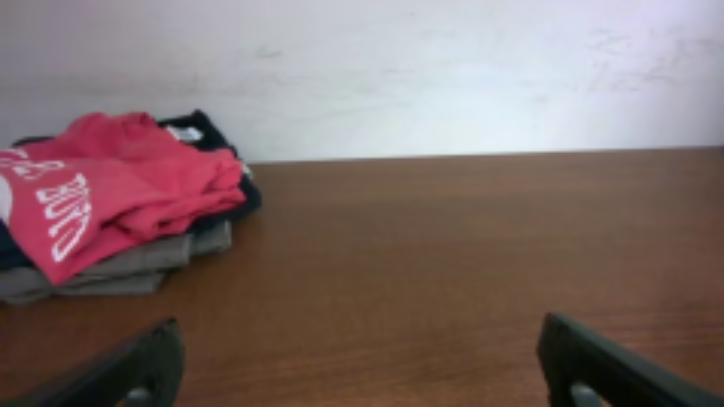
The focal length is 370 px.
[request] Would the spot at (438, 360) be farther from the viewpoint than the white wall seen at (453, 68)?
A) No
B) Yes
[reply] A)
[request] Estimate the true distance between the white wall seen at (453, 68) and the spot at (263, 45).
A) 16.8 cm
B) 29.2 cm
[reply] B)
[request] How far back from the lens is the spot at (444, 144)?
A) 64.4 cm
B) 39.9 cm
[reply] A)
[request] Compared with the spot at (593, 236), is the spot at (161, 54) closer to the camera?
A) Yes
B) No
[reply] B)
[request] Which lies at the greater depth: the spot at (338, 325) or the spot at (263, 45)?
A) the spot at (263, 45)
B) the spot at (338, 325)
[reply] A)
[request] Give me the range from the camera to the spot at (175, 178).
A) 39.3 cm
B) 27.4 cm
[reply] A)
